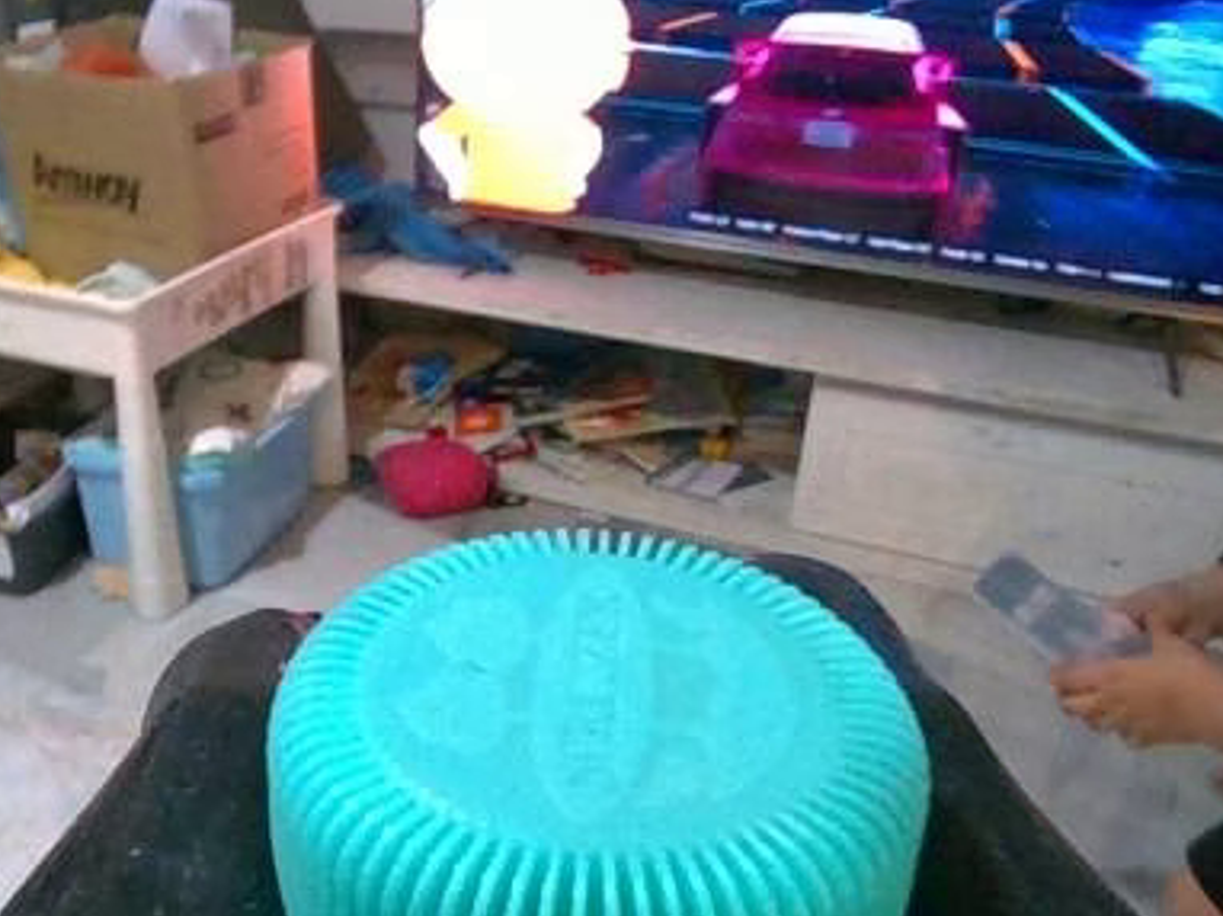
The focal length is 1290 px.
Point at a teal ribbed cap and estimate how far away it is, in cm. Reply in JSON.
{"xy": [603, 789], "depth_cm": 6.1}
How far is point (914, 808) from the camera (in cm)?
6.3
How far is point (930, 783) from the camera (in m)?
0.068
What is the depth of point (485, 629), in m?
0.070
